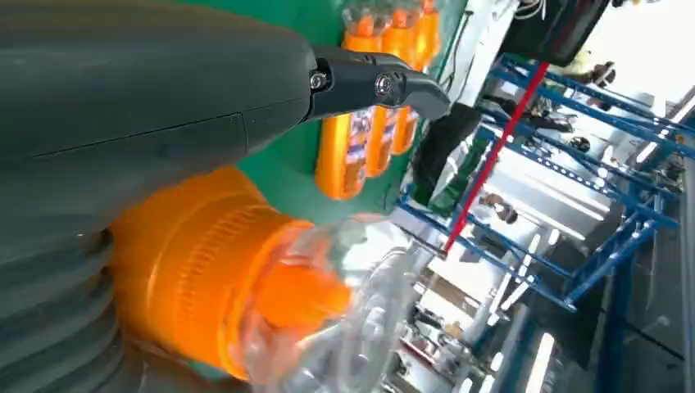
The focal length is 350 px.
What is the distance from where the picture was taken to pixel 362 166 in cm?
58.7

